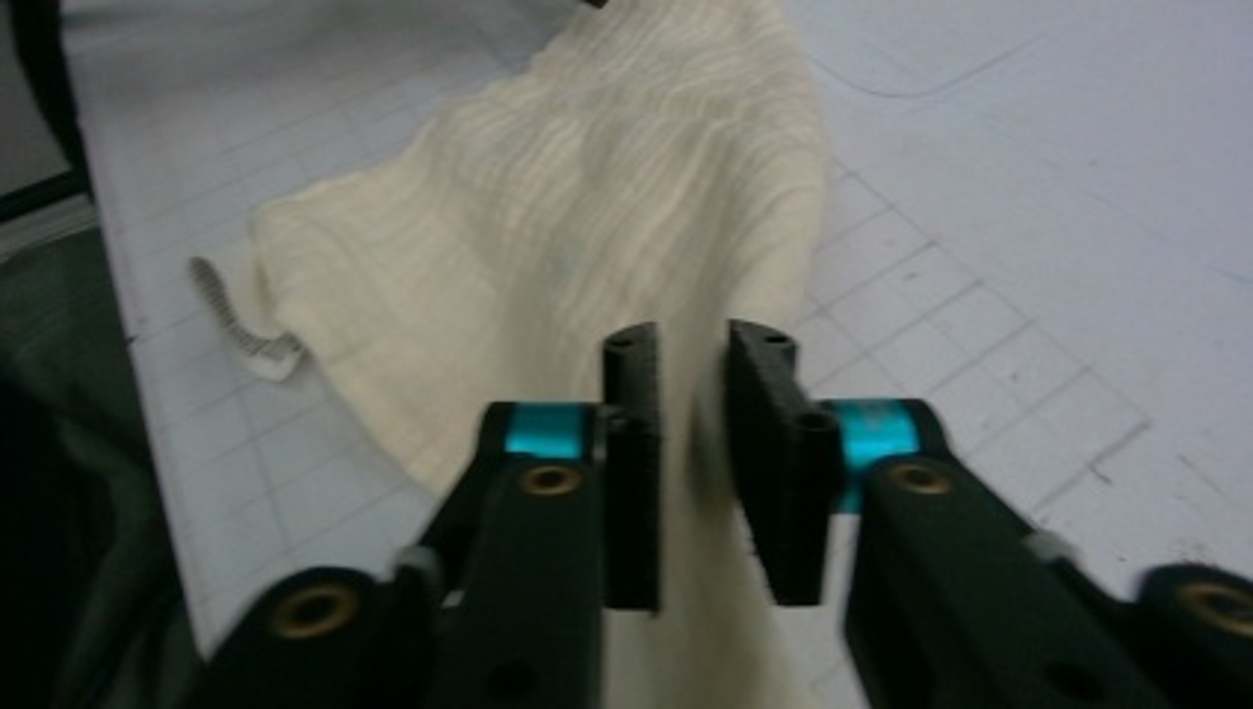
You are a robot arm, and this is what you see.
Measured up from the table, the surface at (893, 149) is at zero centimetres.
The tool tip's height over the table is seven centimetres.
